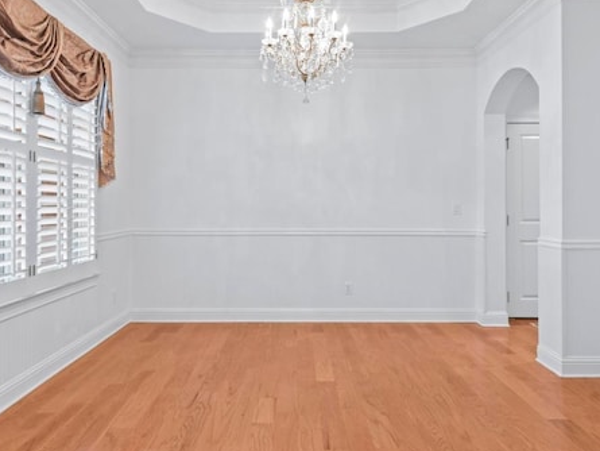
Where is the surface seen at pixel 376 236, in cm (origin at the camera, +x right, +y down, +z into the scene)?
(87, 13, 598)

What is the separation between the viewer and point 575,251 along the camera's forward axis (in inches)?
161

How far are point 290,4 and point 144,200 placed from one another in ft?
8.68

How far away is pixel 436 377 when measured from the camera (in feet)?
13.3

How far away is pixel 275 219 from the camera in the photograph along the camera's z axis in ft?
19.7

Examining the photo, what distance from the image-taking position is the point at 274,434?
303 centimetres

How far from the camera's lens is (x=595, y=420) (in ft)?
10.6

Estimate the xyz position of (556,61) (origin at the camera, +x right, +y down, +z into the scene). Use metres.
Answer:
(2.02, -1.29, 4.15)

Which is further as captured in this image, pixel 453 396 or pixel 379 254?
pixel 379 254

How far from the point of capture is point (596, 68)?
4068 mm

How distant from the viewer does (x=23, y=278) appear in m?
3.65

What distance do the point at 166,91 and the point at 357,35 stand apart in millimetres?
2209

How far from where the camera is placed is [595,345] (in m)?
4.10

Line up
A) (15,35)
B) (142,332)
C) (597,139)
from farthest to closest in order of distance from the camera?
1. (142,332)
2. (597,139)
3. (15,35)

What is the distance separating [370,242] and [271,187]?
1275 millimetres

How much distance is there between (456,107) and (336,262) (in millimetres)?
2215

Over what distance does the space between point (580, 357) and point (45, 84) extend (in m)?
4.59

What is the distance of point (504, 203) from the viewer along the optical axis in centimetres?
587

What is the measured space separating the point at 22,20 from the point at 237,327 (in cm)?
356

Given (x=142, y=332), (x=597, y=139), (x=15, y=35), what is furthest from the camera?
(x=142, y=332)

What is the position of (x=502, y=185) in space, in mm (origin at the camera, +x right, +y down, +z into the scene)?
(2221, -437, 5802)

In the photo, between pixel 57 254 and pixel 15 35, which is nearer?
pixel 15 35

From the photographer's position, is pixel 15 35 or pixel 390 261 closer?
pixel 15 35
